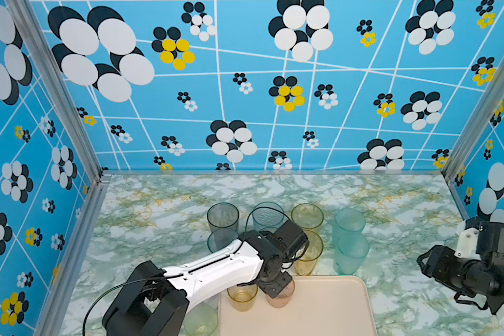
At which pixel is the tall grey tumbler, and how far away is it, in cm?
(228, 215), 96.5 cm
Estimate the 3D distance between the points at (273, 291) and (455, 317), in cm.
47.8
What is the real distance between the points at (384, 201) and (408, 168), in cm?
20.6
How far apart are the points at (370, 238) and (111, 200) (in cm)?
80.0
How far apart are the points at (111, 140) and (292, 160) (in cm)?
58.9
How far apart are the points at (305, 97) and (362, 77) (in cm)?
16.2
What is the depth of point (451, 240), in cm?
106.1
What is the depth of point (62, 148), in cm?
107.3
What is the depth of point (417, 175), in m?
1.232
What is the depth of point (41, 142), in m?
0.984
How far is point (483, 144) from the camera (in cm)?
109.6
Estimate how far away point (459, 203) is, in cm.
120.6
